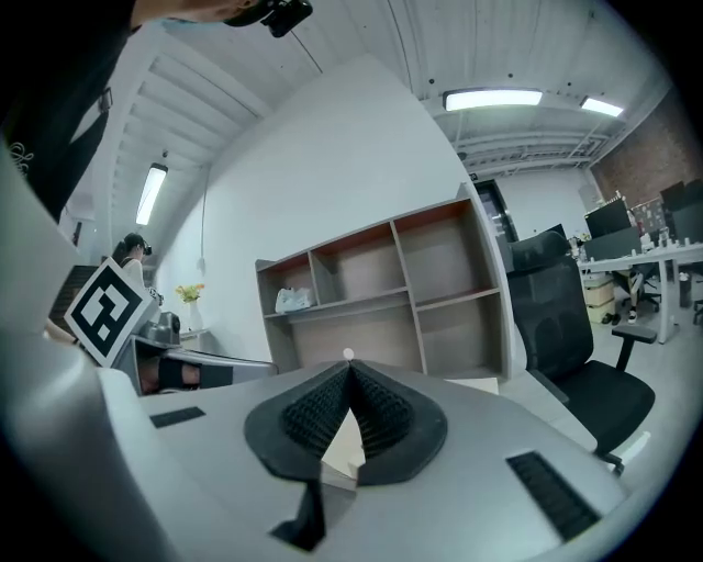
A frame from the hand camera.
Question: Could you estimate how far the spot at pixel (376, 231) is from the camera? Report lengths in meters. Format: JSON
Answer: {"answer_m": 0.546}

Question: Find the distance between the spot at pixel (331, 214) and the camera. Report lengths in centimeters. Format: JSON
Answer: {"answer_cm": 72.6}

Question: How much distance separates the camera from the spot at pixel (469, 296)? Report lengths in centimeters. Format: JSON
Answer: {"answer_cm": 39.4}

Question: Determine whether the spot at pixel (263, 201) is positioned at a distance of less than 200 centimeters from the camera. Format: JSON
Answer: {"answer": true}

